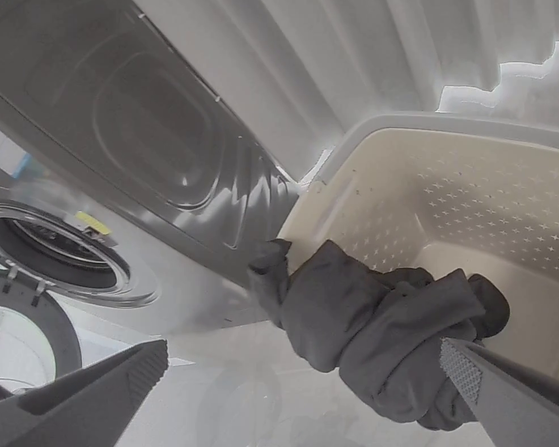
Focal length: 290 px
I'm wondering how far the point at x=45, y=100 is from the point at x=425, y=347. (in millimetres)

About 484 millimetres apart.

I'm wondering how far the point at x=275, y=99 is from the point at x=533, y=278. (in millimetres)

About 704 millimetres apart.

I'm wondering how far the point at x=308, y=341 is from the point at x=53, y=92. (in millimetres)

About 423 millimetres apart.

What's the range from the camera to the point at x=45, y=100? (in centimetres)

Estimated at 29.2 centimetres.

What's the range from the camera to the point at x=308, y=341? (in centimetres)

About 27.9 centimetres.

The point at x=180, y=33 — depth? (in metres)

Roughly 0.535 metres.

